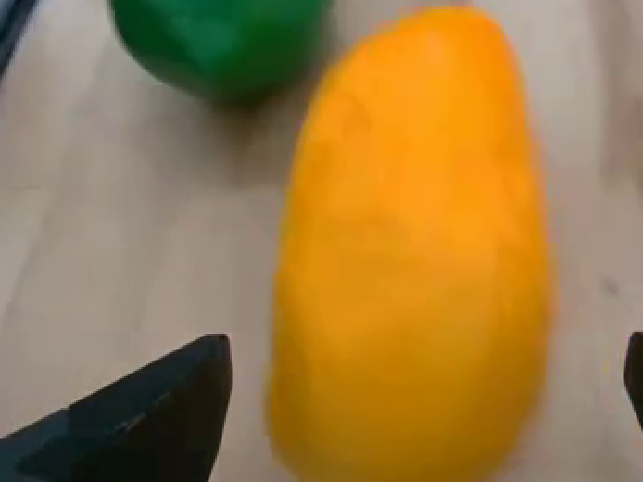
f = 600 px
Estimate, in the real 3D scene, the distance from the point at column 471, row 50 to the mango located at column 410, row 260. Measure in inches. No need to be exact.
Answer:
around 2 in
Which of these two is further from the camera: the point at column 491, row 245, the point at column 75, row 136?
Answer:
the point at column 75, row 136
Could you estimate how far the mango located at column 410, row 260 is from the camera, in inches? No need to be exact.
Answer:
around 4 in
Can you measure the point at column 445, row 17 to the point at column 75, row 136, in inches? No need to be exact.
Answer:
around 6 in
